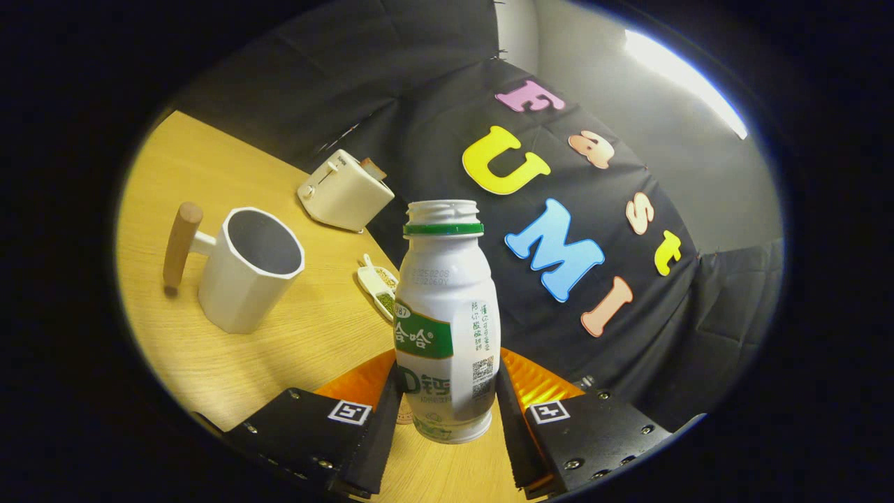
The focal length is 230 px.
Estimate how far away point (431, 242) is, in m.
0.097
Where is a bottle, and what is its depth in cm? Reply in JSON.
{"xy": [444, 321], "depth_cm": 9.4}
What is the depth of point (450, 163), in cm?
84.6
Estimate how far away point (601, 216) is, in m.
0.796
